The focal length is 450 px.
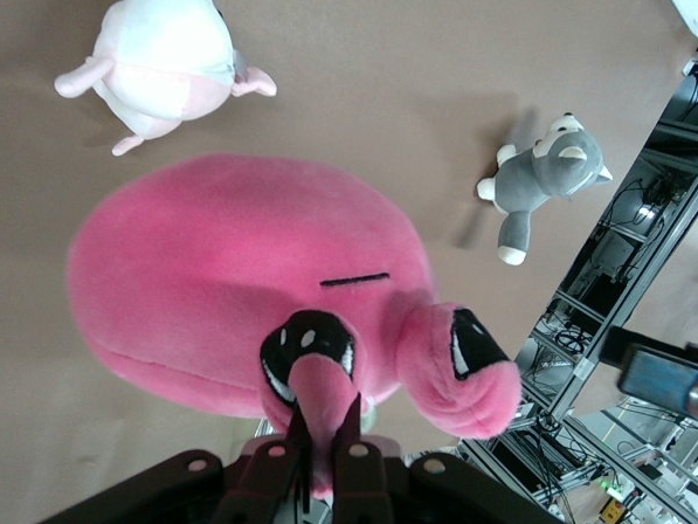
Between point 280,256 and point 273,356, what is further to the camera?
point 280,256

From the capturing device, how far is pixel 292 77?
1.815ft

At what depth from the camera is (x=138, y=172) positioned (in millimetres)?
511

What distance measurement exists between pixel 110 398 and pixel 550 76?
884 mm

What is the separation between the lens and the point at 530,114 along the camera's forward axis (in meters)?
0.822

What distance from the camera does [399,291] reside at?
20.5 centimetres

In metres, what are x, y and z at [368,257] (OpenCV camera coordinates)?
(0.009, -0.002, 0.202)

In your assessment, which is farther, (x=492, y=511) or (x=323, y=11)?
(x=323, y=11)

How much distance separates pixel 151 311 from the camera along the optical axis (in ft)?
0.626

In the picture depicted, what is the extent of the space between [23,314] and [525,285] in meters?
1.007

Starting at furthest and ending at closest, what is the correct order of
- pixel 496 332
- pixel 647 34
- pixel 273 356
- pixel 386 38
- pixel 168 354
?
pixel 496 332
pixel 647 34
pixel 386 38
pixel 168 354
pixel 273 356

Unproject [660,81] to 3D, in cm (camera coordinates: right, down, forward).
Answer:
(70.6, -41.0, 100.8)

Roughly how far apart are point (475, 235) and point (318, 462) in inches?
32.59

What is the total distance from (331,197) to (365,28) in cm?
45.1

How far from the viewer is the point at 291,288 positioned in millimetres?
191

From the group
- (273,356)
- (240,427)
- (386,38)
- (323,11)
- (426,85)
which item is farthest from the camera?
(240,427)

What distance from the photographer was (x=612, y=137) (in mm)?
1010

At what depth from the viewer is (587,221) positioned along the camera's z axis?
113.3 centimetres

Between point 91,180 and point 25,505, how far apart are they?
48.8 centimetres

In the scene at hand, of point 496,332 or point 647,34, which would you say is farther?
point 496,332

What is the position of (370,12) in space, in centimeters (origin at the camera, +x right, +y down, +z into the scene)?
(2.6, -31.4, 56.6)

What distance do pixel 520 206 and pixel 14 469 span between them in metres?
0.859

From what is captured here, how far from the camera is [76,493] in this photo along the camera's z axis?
2.216ft
